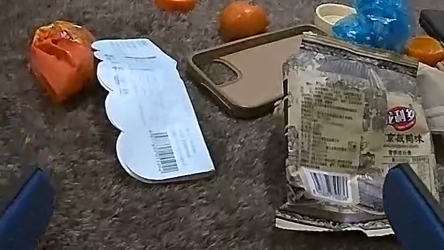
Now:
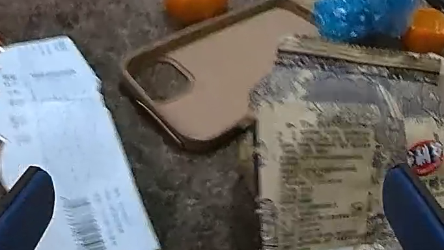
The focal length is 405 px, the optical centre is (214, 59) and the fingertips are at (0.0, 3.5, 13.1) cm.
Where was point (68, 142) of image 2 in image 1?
[154, 98]
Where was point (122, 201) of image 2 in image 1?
[191, 137]
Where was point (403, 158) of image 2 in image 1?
[386, 116]
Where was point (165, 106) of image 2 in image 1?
[220, 87]
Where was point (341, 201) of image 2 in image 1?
[341, 139]
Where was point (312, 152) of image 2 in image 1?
[322, 101]
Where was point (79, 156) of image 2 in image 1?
[161, 107]
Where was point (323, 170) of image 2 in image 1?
[329, 115]
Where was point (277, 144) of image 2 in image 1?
[299, 93]
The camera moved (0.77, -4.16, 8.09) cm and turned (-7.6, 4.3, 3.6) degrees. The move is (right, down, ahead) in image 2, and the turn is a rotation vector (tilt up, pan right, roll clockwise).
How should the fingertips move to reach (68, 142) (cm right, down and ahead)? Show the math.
Same point in image 1: (154, 98)
Lens distortion: large, but it mostly cancels out here
With the camera's turn undone = (154, 98) rotated by (7.6, -4.3, -3.6) degrees = (124, 49)
Disparity in y = 49 - 142 = -93 px
Pixels from centre = 49 - 59 = -10 px
Depth = (focal length · move down - pixels from centre · move ahead) / disparity = (405 · (-4.16) - (-10) · 8.09) / (-93) = (-1684.8 - (-80.9)) / (-93) = -1603.9 / (-93) = 17.2 cm
Right of the camera ≈ -6.6 cm
Down from the camera ≈ 3.8 cm
From the fingertips = (right, down, depth) - fingertips = (-6.6, 3.8, 17.2) - (0.0, 3.5, 13.1) = (-6.6, 0.3, 4.1) cm
Between the fingers? no
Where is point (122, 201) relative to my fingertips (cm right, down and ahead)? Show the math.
Same point in image 1: (191, 137)
Lens distortion: large, but it mostly cancels out here
With the camera's turn undone = (191, 137) rotated by (7.6, -4.3, -3.6) degrees = (164, 85)
Disparity in y = 85 - 201 = -116 px
Pixels from centre = 85 - 59 = 26 px
Depth = (focal length · move down - pixels from centre · move ahead) / disparity = (405 · (-4.16) - 26 · 8.09) / (-116) = (-1684.8 - 210.34) / (-116) = -1895.14 / (-116) = 16.3 cm
Right of the camera ≈ -4.0 cm
Down from the camera ≈ 6.1 cm
From the fingertips = (right, down, depth) - fingertips = (-4.0, 6.1, 16.3) - (0.0, 3.5, 13.1) = (-4.0, 2.6, 3.2) cm
Between the fingers? no
